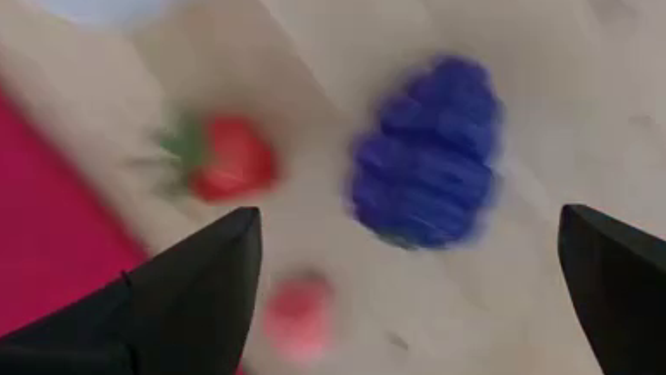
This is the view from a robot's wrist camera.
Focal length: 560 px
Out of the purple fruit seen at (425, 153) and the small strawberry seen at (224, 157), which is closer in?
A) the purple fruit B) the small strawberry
A) the purple fruit
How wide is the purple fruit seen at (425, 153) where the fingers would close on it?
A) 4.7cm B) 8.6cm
A) 4.7cm
